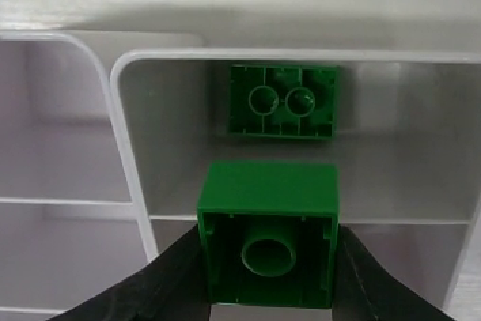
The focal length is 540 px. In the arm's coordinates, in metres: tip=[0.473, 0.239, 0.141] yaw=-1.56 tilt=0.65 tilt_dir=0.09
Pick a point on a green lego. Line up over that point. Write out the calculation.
Green lego: at (266, 214)
Going straight down, the gripper lands at: (270, 238)
Gap right in the picture ≈ 0.001 m
Gap up in the picture ≈ 0.014 m
Picture right, in the arm's axes = (cos(yaw), sin(yaw)) = (cos(-1.56), sin(-1.56)) = (0.011, -1.000)
Picture up, in the arm's axes = (-sin(yaw), cos(yaw)) = (1.000, 0.011)
Move = gap right × picture right + gap up × picture up = 0.001 × (0.011, -1.000) + 0.014 × (1.000, 0.011) = (0.014, -0.001) m
Target = tip + move = (0.473, 0.239) + (0.014, -0.001) = (0.487, 0.238) m
Distance to move = √(0.014² + (-0.001)²) = 0.014 m
Lined up before the move (within 0.02 m)? 0.014 < 0.02, so yes
